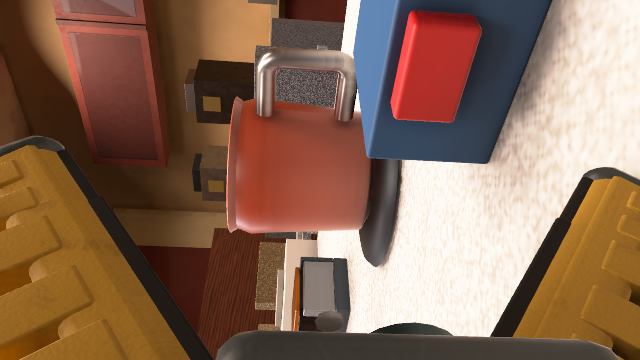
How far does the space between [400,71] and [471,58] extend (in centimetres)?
2.5

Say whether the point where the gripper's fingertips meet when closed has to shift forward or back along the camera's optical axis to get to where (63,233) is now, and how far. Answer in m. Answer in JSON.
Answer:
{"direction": "back", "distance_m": 0.036}

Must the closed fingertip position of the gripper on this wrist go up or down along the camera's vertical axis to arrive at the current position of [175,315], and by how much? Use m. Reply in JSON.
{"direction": "down", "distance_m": 0.017}

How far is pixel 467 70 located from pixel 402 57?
23 mm

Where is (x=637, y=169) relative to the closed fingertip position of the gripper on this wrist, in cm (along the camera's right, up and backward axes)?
(8.0, 0.7, -1.0)

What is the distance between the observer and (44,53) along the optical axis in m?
4.464

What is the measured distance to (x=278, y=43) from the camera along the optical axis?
318.0cm

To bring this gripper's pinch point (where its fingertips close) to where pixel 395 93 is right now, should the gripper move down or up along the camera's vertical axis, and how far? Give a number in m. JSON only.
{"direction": "up", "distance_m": 0.037}

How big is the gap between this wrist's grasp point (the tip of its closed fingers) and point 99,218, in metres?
0.052

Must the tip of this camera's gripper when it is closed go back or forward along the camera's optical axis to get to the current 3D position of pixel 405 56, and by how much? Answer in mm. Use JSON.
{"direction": "forward", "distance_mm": 60}

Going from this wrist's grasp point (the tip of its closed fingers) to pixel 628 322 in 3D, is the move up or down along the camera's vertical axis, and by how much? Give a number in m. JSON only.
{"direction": "down", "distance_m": 0.019}

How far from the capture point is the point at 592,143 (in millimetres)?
161

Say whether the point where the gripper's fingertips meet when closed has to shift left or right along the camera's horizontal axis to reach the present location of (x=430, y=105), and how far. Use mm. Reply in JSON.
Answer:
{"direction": "right", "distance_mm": 39}

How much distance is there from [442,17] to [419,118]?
39mm

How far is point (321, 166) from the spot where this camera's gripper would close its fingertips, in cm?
30.0

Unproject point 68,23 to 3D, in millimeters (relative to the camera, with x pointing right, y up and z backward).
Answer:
(-1847, 1149, -3982)

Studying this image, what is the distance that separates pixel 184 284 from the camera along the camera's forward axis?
499.0 cm

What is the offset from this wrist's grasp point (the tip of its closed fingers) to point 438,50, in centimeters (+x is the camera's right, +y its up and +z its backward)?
(3.9, 4.9, -5.6)

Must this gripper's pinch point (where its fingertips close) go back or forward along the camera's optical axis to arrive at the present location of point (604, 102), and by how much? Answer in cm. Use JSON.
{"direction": "forward", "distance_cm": 2.6}

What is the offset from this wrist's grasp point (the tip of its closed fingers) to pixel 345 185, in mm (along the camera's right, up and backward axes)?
(19, 0, -305)
